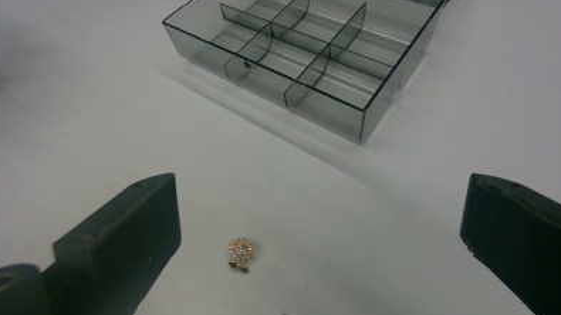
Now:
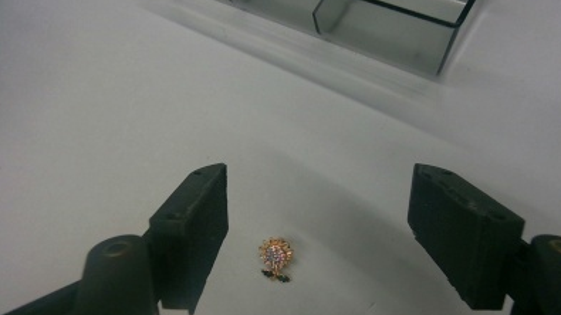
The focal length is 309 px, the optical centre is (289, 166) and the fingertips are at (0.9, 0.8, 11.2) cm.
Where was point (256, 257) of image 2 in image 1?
[226, 251]
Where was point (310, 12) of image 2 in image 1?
[282, 92]
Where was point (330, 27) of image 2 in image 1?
[295, 104]
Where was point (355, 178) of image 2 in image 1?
[303, 203]
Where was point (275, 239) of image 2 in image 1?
[242, 238]
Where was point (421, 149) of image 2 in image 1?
[348, 188]
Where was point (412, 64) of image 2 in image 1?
[346, 133]
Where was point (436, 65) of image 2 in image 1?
[358, 135]
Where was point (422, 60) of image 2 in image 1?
[352, 131]
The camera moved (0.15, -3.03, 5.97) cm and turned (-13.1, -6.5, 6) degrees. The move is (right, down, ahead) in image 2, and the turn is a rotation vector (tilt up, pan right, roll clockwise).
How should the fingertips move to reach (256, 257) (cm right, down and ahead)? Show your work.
Same point in image 1: (226, 251)
Lens distortion: small
Without the rotation = (226, 251) rotated by (13.1, 6.5, -6) degrees = (269, 182)
Shift in y = 182 - 257 = -75 px
Pixels from centre = 182 - 166 = 16 px
Depth = (focal length * move down - pixels from centre * move ahead) / shift = (309 * (-3.03) - 16 * 5.97) / (-75) = (-936.27 - 95.52) / (-75) = -1031.79 / (-75) = 13.8 cm
Right of the camera = (x - centre x) * depth / focal length = (256 - 289) * 13.8 / 309 = -1.5 cm
Down from the camera = (y - centre y) * depth / focal length = (257 - 166) * 13.8 / 309 = 4.1 cm
From the fingertips = (right, down, depth) - fingertips = (-1.5, 4.1, 13.8) - (0.9, 0.8, 11.2) = (-2.4, 3.3, 2.6) cm
Between the fingers? no
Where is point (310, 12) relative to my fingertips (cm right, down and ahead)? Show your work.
Same point in image 1: (282, 92)
Lens distortion: small
Without the rotation = (282, 92) rotated by (13.1, 6.5, -6) degrees = (306, 11)
Shift in x = 306 - 310 = -4 px, too small to triangulate
Depth ≈ 16.6 cm
Right of the camera = (x - centre x) * depth / focal length = (310 - 289) * 16.6 / 309 = 1.1 cm
Down from the camera = (y - centre y) * depth / focal length = (12 - 166) * 16.6 / 309 = -8.3 cm
From the fingertips = (right, down, depth) - fingertips = (1.1, -8.3, 16.6) - (0.9, 0.8, 11.2) = (0.2, -9.1, 5.4) cm
Between the fingers? no
